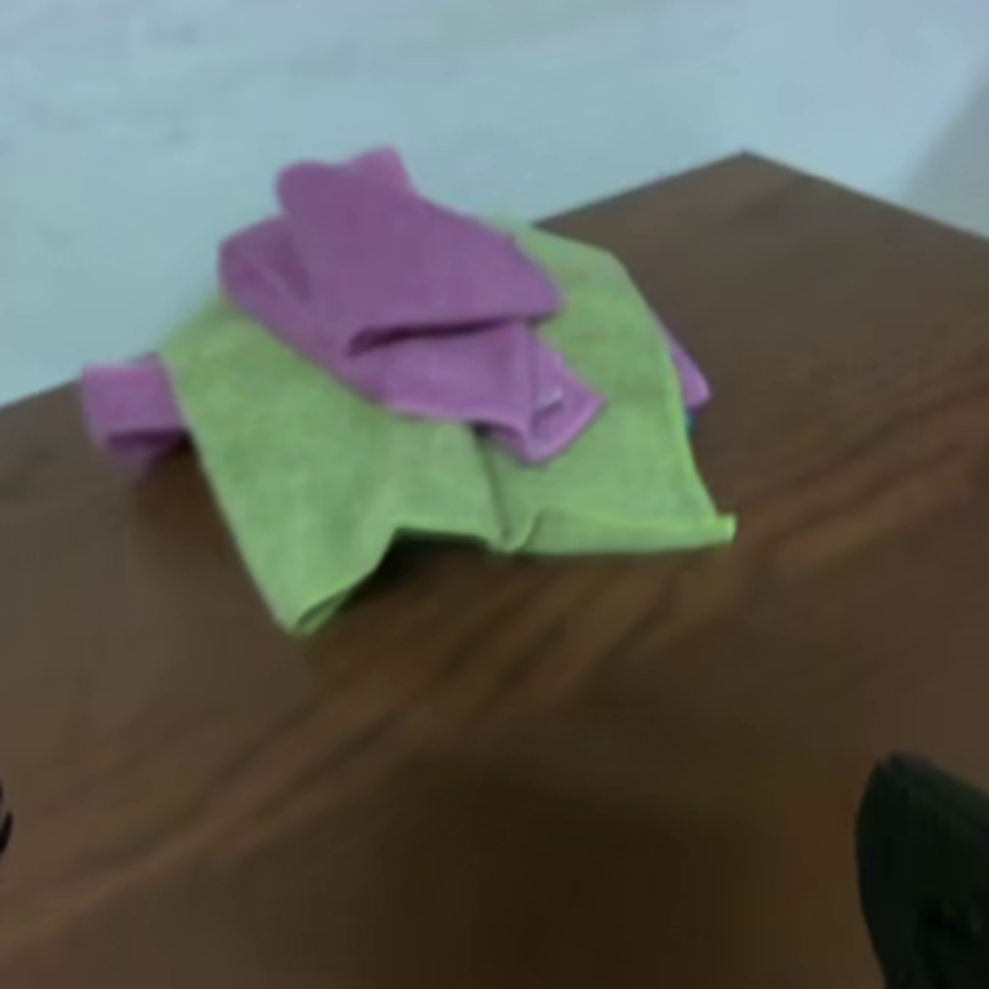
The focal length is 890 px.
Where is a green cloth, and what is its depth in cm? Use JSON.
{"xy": [339, 476], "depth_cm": 36.1}
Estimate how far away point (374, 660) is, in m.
0.336
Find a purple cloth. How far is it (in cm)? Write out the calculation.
Location: (394, 289)
Opposite edges: (281, 204), (584, 427)
Size in pixels = sqrt((584 - 281)^2 + (427 - 204)^2) = 376 px
Real size ≈ 16.4 cm
Depth = focal length * real size / size in pixels = 890 * 16.4 / 376 = 38.8 cm
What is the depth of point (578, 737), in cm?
29.7
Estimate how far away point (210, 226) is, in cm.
54.4
